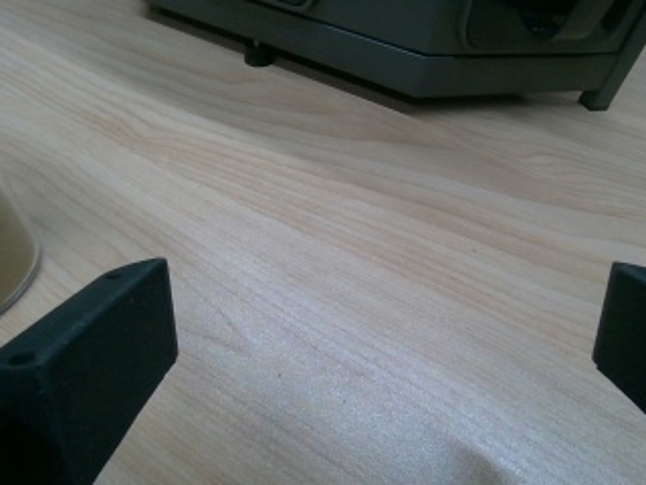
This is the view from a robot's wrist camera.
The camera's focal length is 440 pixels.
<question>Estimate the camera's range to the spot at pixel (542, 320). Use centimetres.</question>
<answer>It's roughly 13.1 cm from the lens.</answer>
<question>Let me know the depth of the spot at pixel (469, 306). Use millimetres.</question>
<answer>Somewhere near 134 mm.</answer>
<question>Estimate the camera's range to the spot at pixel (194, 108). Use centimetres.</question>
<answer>Roughly 20.9 cm from the viewpoint.</answer>
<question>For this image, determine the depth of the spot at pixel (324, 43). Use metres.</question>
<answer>The camera is 0.210 m from the spot at pixel (324, 43).</answer>
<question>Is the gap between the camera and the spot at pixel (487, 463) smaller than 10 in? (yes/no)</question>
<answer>yes</answer>
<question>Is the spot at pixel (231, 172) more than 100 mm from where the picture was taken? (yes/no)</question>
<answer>yes</answer>
